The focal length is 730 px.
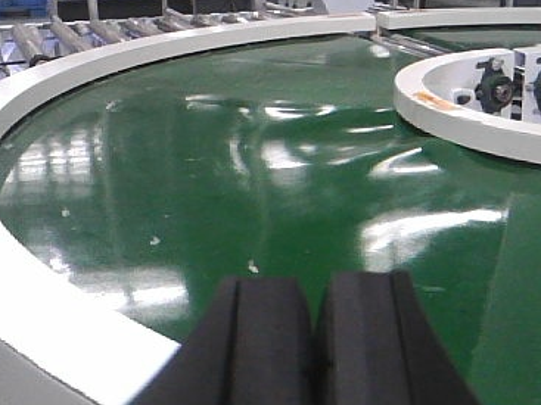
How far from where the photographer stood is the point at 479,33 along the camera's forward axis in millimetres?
1621

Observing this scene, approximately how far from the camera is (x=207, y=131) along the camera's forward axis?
90.6cm

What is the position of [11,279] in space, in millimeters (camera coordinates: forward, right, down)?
(455, -154, 45)

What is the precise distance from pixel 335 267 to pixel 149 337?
210 millimetres

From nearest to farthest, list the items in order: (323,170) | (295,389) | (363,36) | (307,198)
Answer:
(295,389) < (307,198) < (323,170) < (363,36)

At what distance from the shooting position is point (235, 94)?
3.592 feet

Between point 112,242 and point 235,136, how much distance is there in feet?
1.016

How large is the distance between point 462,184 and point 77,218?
0.366 meters

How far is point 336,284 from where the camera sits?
0.364 feet

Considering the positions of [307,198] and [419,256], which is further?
[307,198]

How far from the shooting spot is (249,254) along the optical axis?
58.9 cm

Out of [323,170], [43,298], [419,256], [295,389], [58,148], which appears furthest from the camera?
[58,148]

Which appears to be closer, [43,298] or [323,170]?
[43,298]

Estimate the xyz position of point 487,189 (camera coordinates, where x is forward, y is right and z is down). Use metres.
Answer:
(0.700, 0.212, -0.012)

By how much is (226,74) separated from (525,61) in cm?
50.5

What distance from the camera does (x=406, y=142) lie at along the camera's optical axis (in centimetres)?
84.8

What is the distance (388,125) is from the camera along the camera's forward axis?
3.011ft

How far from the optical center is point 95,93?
1.116 m

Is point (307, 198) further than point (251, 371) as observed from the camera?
Yes

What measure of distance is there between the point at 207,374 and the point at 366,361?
0.067 ft

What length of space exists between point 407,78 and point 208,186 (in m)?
0.401

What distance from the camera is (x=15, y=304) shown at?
42.5cm

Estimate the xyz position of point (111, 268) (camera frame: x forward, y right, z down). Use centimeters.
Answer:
(57.0, -11.9, 5.0)
